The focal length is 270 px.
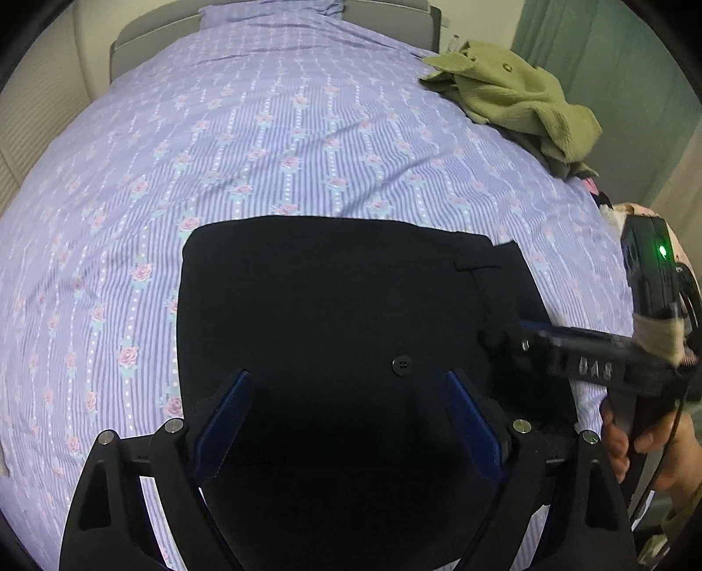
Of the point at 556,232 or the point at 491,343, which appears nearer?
the point at 491,343

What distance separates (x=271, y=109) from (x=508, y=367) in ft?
1.51

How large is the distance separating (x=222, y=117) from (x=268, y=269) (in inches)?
12.93

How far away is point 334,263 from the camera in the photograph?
196 millimetres

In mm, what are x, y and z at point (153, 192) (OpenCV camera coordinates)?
(-233, -125, 242)

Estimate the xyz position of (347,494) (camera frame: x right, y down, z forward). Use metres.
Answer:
(0.000, 0.110, 0.121)

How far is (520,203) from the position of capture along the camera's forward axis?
1.010ft

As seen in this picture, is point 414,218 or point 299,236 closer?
point 299,236

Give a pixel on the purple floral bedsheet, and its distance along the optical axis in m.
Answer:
(263, 132), 0.308 m

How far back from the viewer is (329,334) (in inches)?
6.64

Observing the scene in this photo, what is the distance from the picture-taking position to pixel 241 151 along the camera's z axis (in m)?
0.28

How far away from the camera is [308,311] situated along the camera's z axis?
17.3 cm

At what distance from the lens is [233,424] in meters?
0.09

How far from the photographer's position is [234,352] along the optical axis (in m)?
0.15

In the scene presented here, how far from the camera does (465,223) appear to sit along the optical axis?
27.1cm

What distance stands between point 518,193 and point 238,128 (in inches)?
16.54

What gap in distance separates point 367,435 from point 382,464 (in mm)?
20

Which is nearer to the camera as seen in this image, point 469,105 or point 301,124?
point 301,124
